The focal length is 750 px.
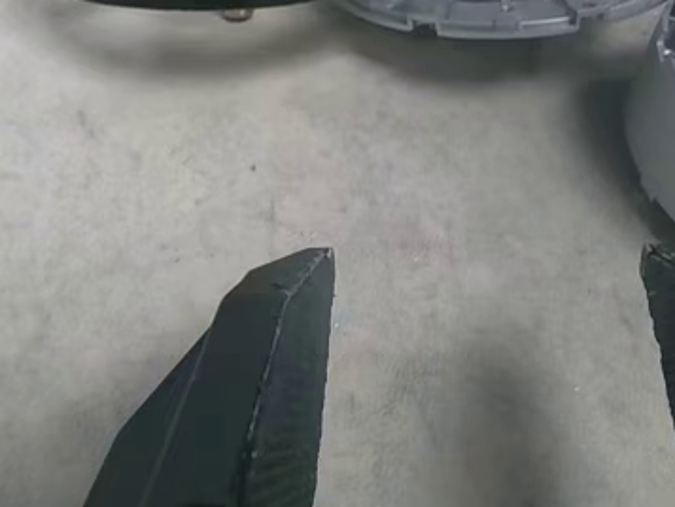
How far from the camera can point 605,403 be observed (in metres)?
0.121

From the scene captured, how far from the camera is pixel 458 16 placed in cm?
16.4

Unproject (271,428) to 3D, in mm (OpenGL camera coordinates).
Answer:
(-6, -16, -70)

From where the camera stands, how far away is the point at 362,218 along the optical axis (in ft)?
0.477

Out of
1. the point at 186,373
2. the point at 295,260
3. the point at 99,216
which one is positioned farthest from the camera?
the point at 99,216

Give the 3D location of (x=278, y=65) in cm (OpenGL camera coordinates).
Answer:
(-1.4, 4.5, -17.6)

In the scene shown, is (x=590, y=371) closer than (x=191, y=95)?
Yes

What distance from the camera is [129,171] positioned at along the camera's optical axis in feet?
0.493

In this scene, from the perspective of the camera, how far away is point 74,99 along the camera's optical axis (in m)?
0.163

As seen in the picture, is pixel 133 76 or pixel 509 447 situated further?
pixel 133 76

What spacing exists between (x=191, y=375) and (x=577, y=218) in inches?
3.93

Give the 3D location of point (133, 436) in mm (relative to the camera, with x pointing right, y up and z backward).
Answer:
(-17, -16, -67)

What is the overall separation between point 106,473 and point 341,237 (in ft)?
0.272

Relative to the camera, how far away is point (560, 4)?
0.165 meters

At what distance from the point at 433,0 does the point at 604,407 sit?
0.099 m

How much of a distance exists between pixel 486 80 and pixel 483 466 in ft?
0.324

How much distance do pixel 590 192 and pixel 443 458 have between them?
0.229 feet

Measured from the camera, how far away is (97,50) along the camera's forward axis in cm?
17.4

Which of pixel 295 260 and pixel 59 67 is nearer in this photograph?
pixel 295 260

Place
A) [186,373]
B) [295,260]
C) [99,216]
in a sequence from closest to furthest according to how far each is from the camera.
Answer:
[186,373]
[295,260]
[99,216]

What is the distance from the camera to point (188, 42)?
0.179m

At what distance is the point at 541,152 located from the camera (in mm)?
160

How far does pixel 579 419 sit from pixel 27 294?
0.094 m
